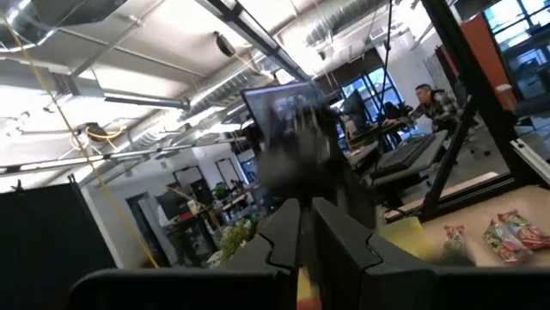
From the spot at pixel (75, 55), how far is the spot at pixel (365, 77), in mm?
4212 millimeters
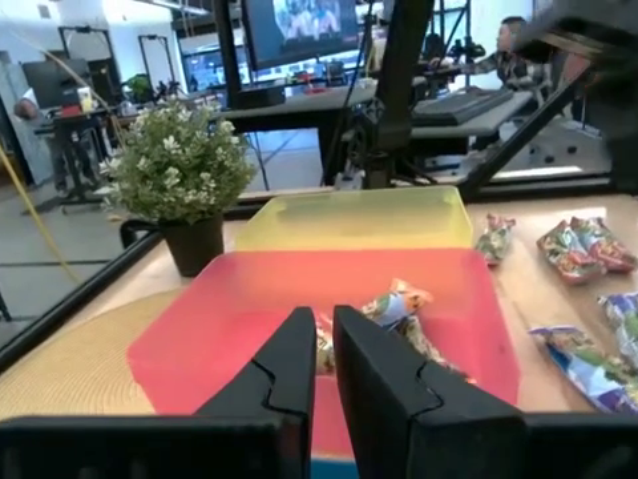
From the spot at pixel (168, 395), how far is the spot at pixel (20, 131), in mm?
4552 millimeters
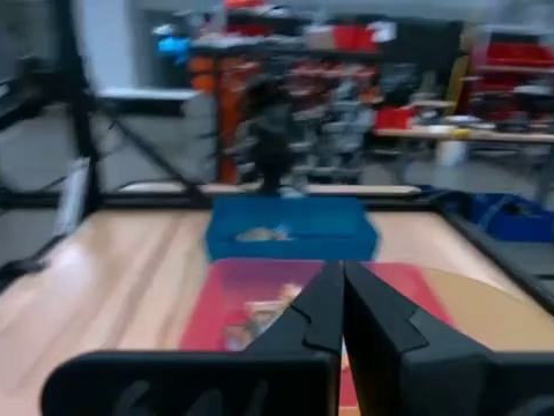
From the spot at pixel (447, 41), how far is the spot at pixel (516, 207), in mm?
1694 millimeters
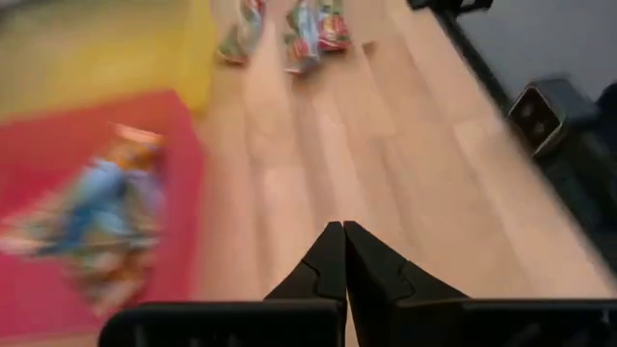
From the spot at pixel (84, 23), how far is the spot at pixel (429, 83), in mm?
439 millimeters
